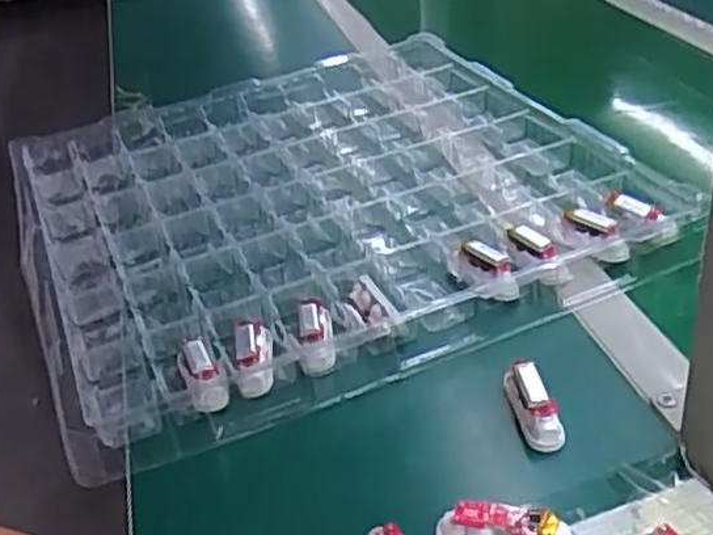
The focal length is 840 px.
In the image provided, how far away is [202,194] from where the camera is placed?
0.755 m

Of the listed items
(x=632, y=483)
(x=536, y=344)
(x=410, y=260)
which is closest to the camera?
(x=632, y=483)

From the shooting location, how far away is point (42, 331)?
63.3 centimetres

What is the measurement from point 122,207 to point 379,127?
0.259m

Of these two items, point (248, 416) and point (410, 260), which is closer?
point (248, 416)

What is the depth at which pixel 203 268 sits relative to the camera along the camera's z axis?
66.7 cm

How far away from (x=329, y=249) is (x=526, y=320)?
0.174m

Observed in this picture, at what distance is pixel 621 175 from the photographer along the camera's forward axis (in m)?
0.660

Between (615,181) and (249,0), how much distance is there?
1.150m

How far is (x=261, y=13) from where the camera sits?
162.9cm

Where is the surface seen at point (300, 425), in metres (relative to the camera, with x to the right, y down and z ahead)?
(-0.034, 0.095, 0.508)

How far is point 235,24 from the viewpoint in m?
1.432

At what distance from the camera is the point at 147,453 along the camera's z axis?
0.502 m

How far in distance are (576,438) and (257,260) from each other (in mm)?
282

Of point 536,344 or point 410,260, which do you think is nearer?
point 536,344

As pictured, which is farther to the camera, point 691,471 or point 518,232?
point 518,232

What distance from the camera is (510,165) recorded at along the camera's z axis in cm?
72.8

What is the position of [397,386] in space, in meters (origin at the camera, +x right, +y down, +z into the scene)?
(0.026, 0.074, 0.527)

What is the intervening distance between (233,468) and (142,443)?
0.059m

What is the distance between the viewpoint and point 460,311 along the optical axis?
1.851 ft

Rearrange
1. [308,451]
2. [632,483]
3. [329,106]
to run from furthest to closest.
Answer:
[329,106]
[308,451]
[632,483]

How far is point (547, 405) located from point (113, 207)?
0.457 m

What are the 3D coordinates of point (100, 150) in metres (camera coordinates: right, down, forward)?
(-0.263, -0.120, 0.865)
